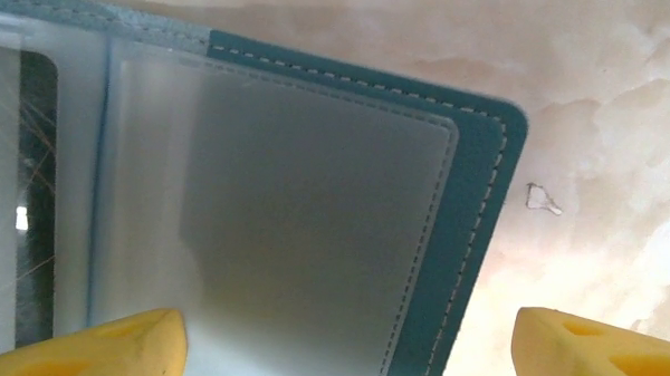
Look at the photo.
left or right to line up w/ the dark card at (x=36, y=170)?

Pretty sure it's left.

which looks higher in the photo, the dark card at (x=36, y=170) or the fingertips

In the photo, the dark card at (x=36, y=170) appears higher than the fingertips.

